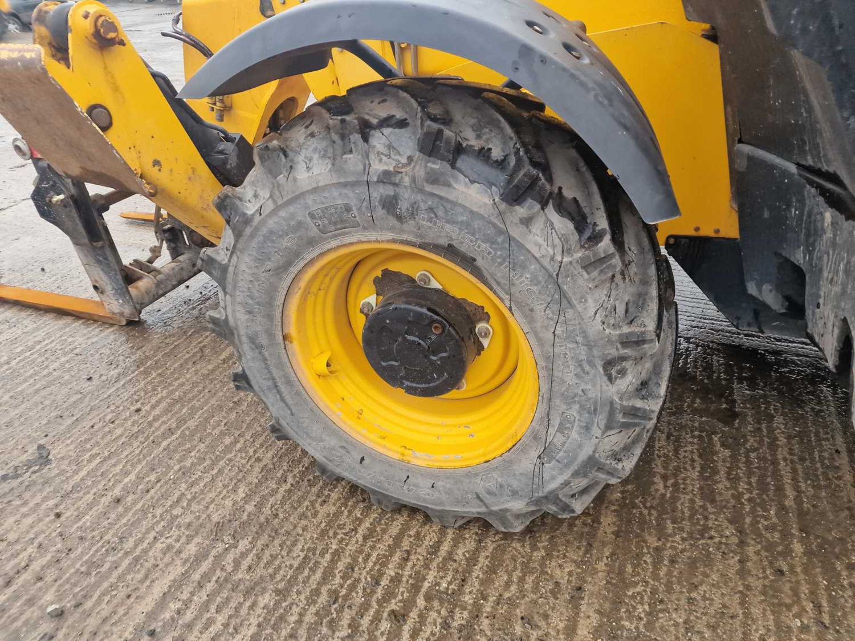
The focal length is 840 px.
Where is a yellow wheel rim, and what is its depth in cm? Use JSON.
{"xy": [384, 404], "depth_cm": 211.6}
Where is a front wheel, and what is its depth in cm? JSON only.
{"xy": [445, 301], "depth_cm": 190.6}
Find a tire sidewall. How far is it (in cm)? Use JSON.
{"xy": [490, 263], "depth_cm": 165.4}
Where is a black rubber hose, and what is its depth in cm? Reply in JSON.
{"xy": [186, 37], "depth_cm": 261.2}
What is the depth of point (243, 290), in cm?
190.0
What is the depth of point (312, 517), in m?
2.16
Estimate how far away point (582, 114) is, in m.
1.47
